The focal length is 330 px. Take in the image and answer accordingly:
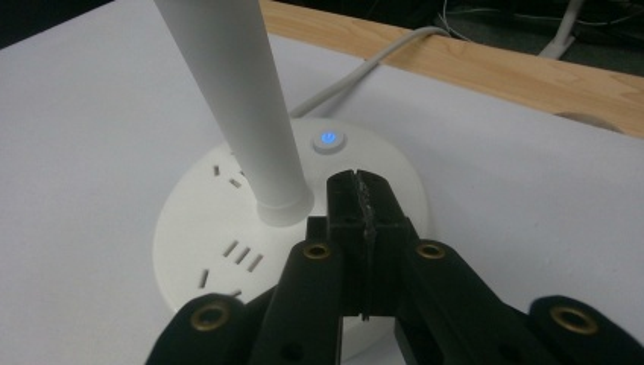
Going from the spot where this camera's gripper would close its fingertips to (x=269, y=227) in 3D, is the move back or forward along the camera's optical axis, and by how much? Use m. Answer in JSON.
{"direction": "forward", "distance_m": 0.019}

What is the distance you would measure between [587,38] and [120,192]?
71.11 inches

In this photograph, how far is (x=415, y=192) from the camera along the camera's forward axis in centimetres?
13.5

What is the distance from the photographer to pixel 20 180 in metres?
0.221

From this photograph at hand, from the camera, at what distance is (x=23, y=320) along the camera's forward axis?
0.153 metres

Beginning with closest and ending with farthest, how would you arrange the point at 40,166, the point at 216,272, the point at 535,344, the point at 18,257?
1. the point at 535,344
2. the point at 216,272
3. the point at 18,257
4. the point at 40,166

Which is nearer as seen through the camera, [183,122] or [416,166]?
[416,166]

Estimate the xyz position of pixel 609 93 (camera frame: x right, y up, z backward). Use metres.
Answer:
(0.206, 0.063, -0.234)

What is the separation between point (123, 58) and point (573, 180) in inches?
14.99

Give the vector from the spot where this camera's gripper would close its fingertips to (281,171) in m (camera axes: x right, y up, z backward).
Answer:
(-0.022, 0.010, -0.001)

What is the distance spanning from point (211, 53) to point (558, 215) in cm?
16.3

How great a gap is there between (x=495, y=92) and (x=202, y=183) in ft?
0.736

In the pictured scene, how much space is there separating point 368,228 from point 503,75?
0.251 metres

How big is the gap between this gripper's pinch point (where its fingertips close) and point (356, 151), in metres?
0.048

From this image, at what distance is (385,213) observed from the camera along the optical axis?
0.267 ft

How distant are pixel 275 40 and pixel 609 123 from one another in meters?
0.267

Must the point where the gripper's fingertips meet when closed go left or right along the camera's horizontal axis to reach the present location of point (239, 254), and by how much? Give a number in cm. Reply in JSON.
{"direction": "left", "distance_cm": 4.0}

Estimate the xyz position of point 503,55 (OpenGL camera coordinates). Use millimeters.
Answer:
(156, 108, -281)

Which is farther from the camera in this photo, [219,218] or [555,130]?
[555,130]

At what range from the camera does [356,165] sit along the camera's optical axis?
14.9 centimetres

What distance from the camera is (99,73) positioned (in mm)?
311

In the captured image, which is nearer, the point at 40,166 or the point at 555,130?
the point at 555,130

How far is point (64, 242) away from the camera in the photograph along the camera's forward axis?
18.0 centimetres

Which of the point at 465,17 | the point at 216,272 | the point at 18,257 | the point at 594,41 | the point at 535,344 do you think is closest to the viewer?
the point at 535,344

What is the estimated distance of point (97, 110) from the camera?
267mm

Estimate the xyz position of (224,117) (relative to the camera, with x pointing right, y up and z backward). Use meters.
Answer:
(-0.028, 0.019, -0.096)

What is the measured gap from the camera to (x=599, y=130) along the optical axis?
185mm
